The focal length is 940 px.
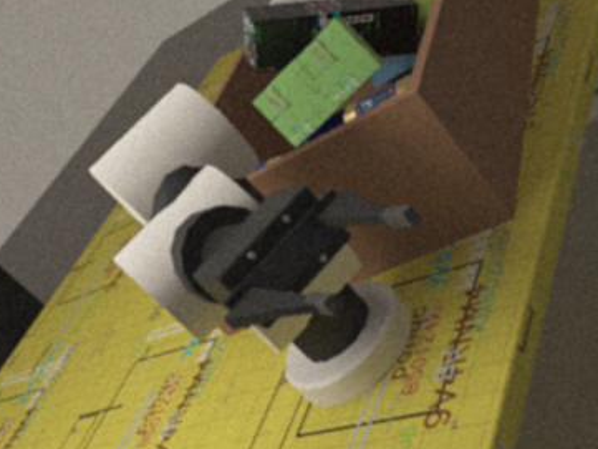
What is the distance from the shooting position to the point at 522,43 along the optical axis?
1.134m

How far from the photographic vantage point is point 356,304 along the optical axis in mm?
892

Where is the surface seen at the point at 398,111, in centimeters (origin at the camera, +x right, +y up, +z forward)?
(9.3, 10.5, 87.3)

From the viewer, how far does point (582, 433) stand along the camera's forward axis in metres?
1.708

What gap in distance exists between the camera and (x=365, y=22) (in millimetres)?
1203

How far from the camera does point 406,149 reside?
2.948ft

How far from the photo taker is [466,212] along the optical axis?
93.1 centimetres

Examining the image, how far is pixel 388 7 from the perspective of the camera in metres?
1.202

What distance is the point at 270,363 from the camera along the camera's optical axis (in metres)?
1.032

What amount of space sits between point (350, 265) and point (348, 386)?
0.368ft

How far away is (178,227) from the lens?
756 millimetres

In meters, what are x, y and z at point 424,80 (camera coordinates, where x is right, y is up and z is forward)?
(0.119, 0.135, 0.876)

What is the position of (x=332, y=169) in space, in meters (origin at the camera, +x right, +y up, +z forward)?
(0.034, 0.055, 0.937)
